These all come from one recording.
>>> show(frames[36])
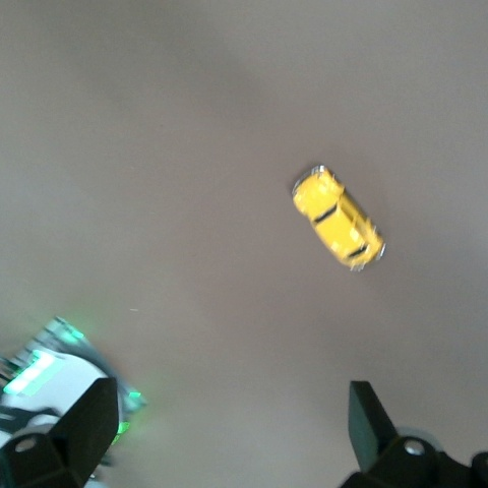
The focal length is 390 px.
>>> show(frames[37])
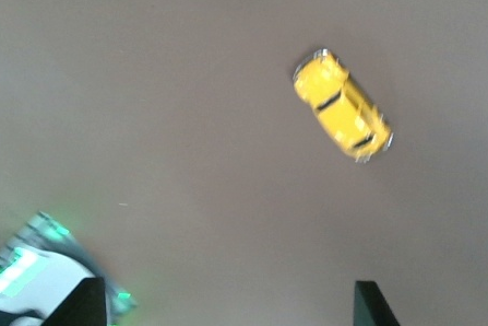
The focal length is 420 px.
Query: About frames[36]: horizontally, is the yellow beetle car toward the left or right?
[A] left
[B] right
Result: B
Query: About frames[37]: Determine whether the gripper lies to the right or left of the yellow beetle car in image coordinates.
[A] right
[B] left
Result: B
